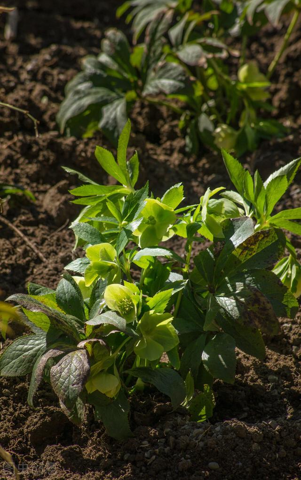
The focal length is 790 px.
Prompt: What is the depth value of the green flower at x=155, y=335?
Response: 96.5 centimeters

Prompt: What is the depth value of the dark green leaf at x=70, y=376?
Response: 90.1 centimeters

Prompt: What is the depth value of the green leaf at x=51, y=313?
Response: 93.3 centimeters

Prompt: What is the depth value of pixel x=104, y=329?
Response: 94.8 centimeters

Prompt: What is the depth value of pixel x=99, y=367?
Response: 95.3 centimeters

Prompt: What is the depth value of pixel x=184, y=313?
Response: 104.4 centimeters

